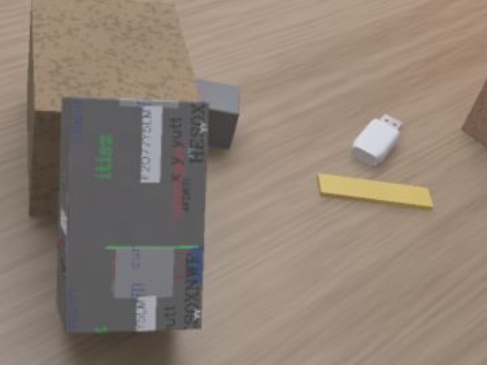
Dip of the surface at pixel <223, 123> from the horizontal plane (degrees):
90 deg
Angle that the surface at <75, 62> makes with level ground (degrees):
0 deg
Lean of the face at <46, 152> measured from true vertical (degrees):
0 deg
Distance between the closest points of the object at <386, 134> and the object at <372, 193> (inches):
0.5 in
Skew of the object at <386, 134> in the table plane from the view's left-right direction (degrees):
59 deg
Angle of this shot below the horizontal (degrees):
41 deg
